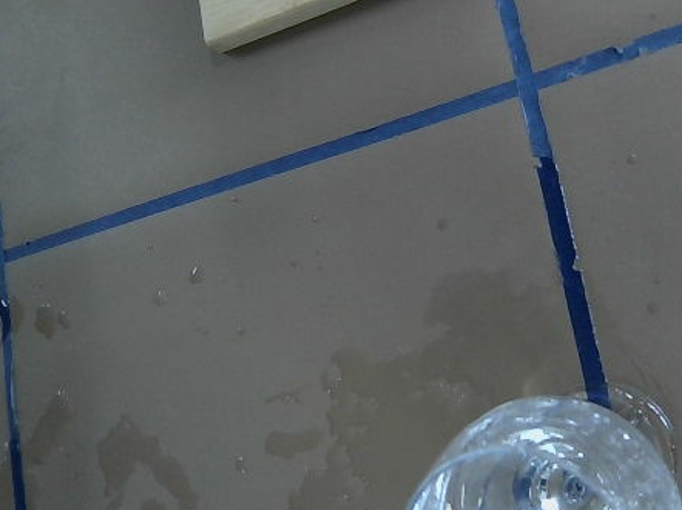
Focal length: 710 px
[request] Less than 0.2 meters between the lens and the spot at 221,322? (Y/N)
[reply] N
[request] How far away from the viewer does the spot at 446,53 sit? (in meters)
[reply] 0.408 meters
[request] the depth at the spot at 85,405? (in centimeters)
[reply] 50.1 centimeters
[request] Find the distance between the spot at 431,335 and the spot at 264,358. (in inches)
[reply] 4.3 inches
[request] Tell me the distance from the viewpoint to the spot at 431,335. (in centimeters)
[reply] 39.5 centimeters
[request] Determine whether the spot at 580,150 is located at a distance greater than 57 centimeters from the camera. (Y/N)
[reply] N
